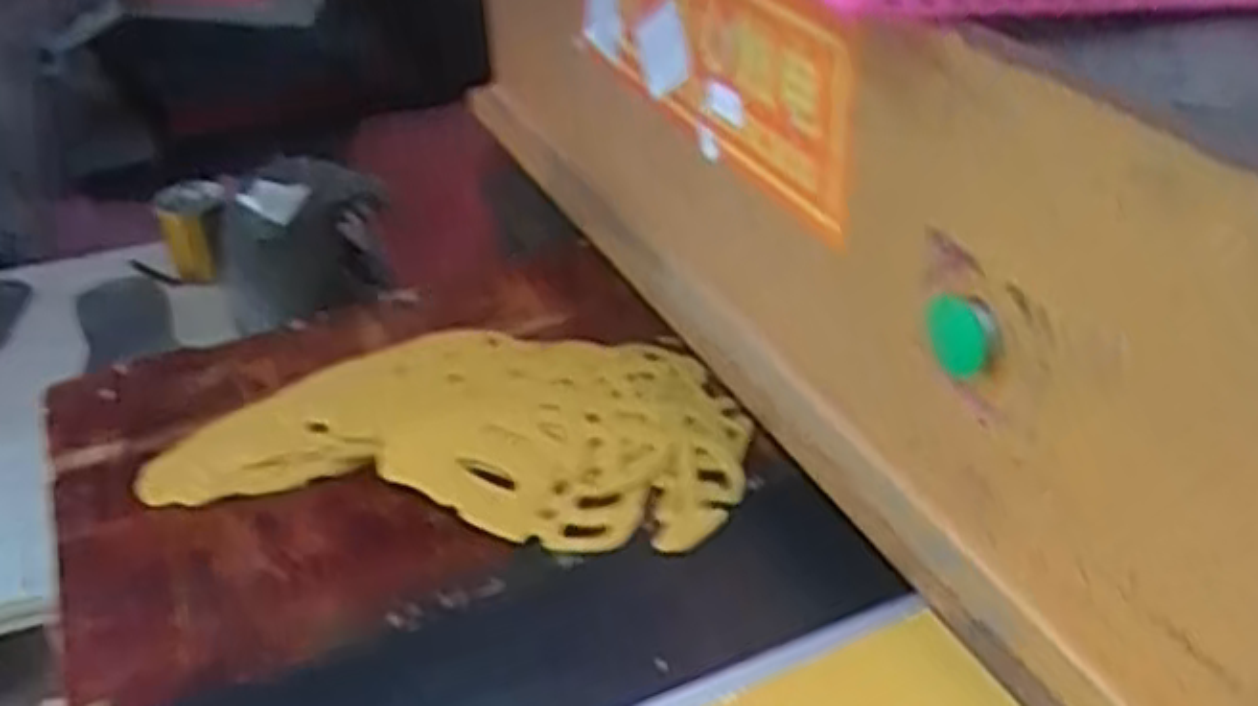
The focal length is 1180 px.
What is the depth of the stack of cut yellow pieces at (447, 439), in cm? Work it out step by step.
Edge pixels: (158, 454), (739, 501)
Physical size ≈ 41.2 cm
Size in pixels = √((739 - 158)² + (501 - 454)²) = 583 px
Depth = focal length · physical size / size in pixels = 1180 · 41.2 / 583 = 83.4 cm
